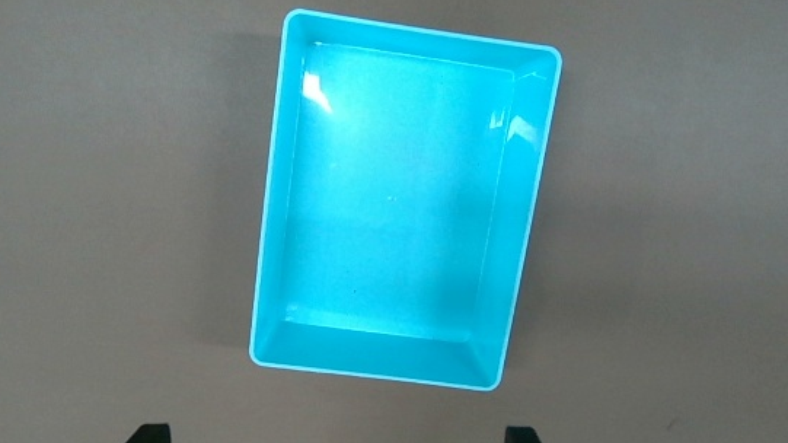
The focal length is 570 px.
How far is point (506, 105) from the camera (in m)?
0.592
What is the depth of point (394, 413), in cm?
65.6
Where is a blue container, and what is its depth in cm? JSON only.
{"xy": [412, 130], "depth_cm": 59.4}
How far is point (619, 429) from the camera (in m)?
0.671
